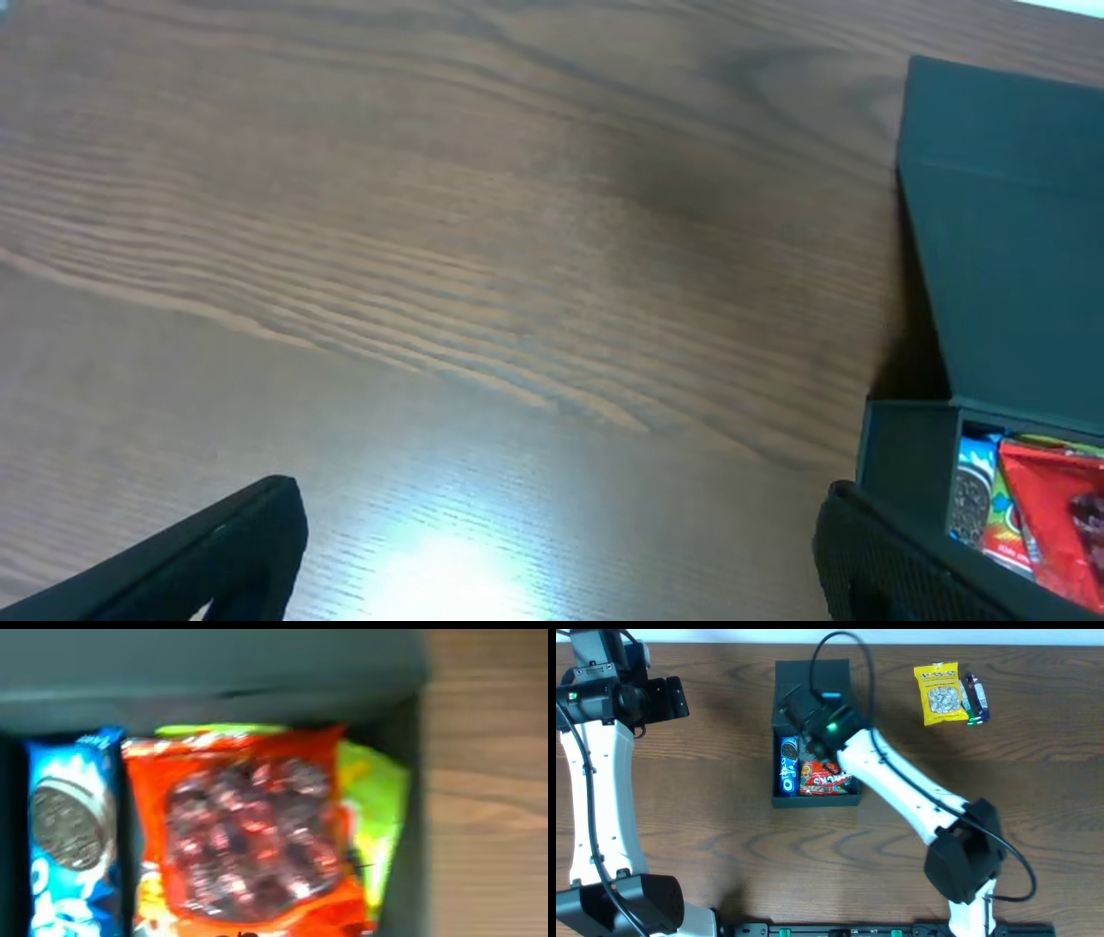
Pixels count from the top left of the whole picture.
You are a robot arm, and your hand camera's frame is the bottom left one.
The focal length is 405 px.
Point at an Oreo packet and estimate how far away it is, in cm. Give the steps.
Position in the image: (72, 895)
Edges: (32, 888), (120, 886)
Apparent size = sqrt((120 - 32)^2 + (888 - 886)^2) = 88 px
True size: about 4.2 cm
Depth = focal length * true size / apparent size = 405 * 4.2 / 88 = 19.3 cm
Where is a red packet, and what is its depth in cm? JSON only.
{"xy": [246, 845], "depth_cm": 17.8}
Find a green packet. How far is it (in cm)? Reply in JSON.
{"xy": [375, 820], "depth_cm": 17.8}
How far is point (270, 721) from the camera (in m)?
0.184
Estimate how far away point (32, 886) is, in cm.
19.9
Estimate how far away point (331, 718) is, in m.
0.185
